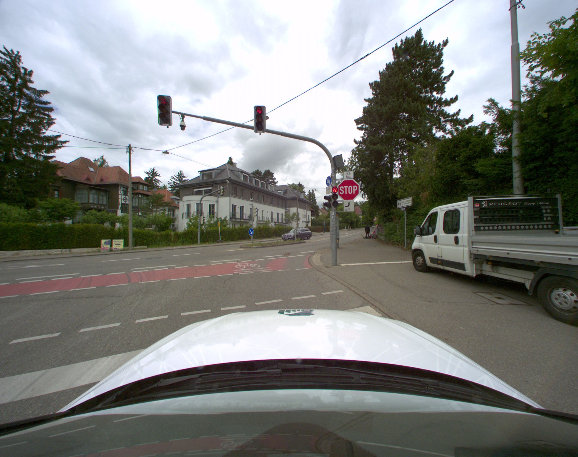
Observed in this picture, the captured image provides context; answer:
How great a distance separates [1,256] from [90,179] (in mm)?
37779

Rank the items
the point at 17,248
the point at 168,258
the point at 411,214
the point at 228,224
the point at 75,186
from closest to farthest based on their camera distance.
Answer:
1. the point at 168,258
2. the point at 411,214
3. the point at 17,248
4. the point at 228,224
5. the point at 75,186

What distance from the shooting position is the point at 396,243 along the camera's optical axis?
15874 mm

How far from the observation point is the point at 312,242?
21.7m

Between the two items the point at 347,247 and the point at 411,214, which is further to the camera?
the point at 347,247

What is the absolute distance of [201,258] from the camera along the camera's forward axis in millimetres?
11362

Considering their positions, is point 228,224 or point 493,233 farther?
point 228,224

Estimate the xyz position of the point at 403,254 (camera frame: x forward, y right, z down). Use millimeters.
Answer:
(11319, 5753, 1420)

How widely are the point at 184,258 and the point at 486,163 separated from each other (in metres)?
13.9

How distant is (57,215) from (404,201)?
3666 cm

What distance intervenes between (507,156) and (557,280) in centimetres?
616

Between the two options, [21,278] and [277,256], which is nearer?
[21,278]

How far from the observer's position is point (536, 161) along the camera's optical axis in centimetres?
651

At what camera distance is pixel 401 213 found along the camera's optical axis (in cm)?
1500

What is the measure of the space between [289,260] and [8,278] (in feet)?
33.1

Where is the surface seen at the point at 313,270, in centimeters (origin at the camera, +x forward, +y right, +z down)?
(803, 75, 158)

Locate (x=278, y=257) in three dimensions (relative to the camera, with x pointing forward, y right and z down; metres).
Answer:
(11.44, -0.76, 1.60)

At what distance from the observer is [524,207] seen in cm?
571

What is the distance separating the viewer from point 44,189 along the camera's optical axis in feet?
96.1

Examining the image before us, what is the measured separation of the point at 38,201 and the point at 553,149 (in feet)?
133

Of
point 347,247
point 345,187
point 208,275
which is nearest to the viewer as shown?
point 208,275

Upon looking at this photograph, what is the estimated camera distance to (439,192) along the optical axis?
10.3 metres

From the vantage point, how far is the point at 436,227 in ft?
20.9
